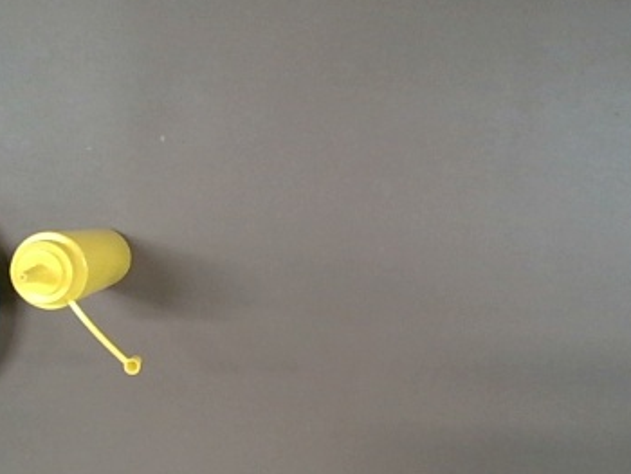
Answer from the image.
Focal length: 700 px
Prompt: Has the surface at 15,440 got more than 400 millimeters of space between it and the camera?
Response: yes

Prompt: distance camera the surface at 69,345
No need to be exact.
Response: 554 millimeters

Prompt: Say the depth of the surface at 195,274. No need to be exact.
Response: 555 millimeters

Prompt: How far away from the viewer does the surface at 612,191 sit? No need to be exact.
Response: 568 millimeters

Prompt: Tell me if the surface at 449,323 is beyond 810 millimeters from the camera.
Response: no

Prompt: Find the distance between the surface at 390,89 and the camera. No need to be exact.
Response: 556 millimeters

